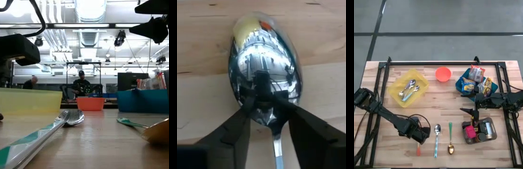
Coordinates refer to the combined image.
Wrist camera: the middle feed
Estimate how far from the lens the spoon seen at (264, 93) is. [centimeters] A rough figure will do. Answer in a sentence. The scene depth at the spoon seen at (264, 93) is 9 cm.
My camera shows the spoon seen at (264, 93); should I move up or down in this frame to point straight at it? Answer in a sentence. In image space, the end effector points at the spoon seen at (264, 93) after moving up.
